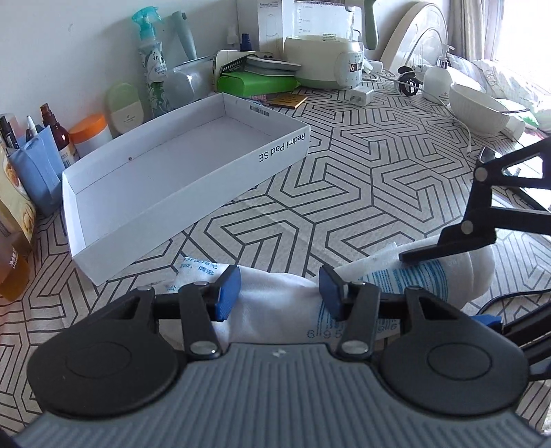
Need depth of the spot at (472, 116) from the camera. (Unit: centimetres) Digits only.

35.1

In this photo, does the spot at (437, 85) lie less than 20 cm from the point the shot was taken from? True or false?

False.

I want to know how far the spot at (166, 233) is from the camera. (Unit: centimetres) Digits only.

22.0

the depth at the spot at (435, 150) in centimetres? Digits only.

33.0

